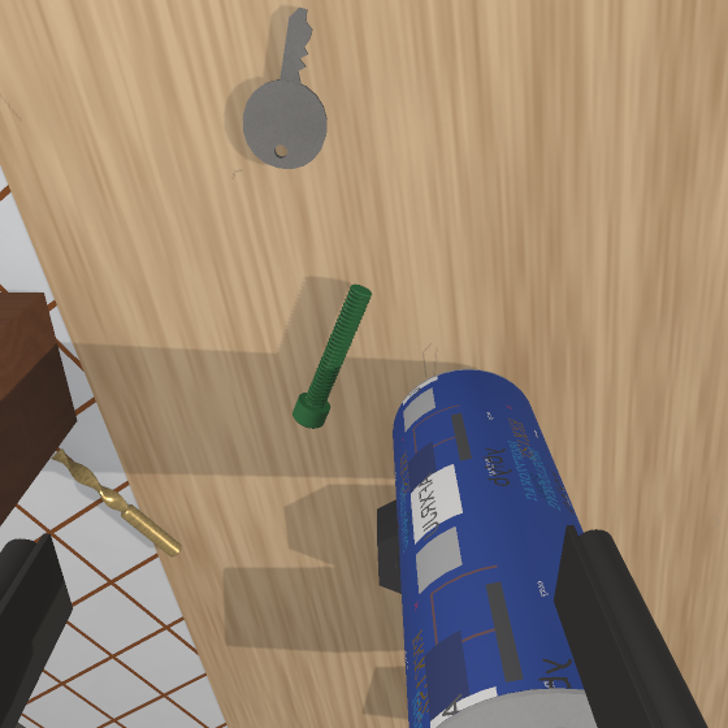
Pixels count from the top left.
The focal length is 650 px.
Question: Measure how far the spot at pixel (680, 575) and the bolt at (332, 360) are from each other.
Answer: 186mm.

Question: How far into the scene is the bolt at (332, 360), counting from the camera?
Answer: 224mm.

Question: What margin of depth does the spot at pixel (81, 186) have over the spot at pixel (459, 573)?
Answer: 55mm.

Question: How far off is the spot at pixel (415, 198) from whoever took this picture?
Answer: 206mm.

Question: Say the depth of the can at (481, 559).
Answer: 151mm.

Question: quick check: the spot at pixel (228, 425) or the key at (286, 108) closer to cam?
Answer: The key at (286, 108).

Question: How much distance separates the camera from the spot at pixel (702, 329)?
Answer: 227mm.

